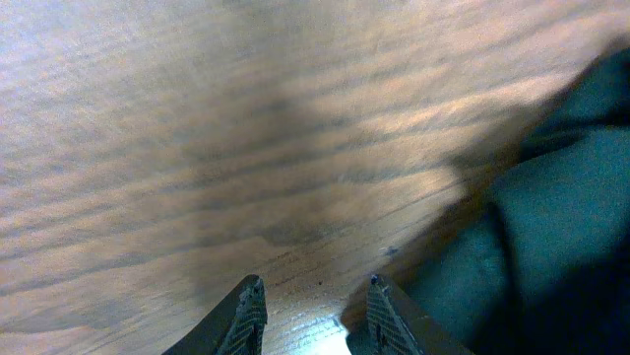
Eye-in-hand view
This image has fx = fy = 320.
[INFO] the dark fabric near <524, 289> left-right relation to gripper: right
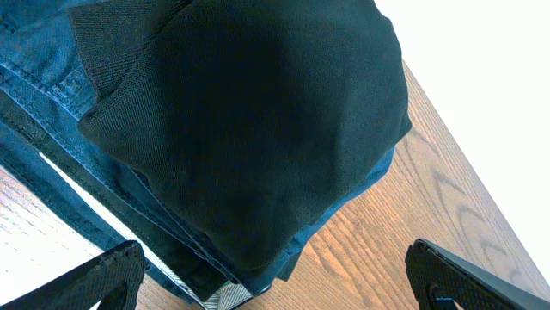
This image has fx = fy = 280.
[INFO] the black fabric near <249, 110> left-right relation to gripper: left
